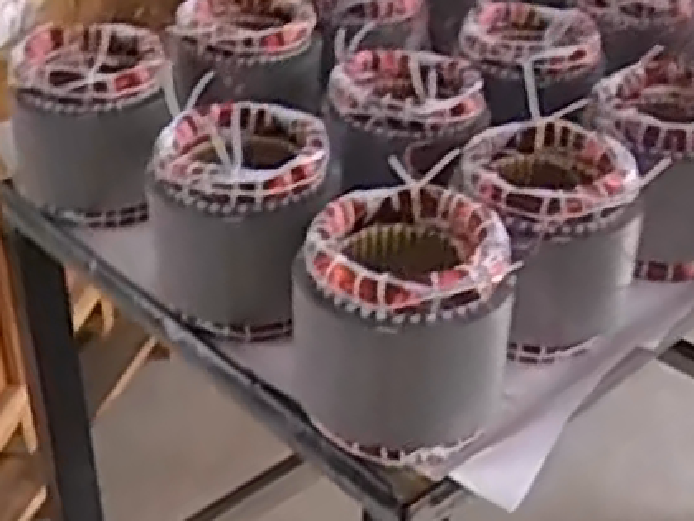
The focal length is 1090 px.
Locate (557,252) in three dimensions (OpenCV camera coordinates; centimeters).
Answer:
(16.6, -0.7, 85.1)

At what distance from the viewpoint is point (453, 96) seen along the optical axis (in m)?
1.003

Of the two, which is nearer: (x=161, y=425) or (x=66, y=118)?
(x=66, y=118)

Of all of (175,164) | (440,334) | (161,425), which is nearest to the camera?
(440,334)

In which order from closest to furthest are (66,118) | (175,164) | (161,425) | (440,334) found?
(440,334) → (175,164) → (66,118) → (161,425)

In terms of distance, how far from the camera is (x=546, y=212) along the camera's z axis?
0.824m

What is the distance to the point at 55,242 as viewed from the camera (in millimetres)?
1061

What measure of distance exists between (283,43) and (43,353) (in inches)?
17.14

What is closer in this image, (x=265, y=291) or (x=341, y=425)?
(x=341, y=425)

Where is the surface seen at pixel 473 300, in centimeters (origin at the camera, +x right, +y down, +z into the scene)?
(8.6, 2.7, 73.4)

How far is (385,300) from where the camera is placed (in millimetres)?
723

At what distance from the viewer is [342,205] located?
80.7 cm

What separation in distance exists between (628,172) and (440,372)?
23.2 centimetres

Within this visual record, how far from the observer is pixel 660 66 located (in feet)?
3.389

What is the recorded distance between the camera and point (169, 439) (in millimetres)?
1955

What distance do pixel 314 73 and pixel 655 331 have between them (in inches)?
18.45

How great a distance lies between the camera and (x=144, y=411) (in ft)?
6.401

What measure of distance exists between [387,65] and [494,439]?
0.399 metres

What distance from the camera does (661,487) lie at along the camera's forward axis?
2076 millimetres

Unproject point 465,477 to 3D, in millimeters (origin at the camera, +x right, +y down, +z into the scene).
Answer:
(85, 156, 787)

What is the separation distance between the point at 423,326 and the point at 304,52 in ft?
1.665

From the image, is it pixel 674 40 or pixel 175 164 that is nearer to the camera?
pixel 175 164

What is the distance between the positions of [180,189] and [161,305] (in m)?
0.144
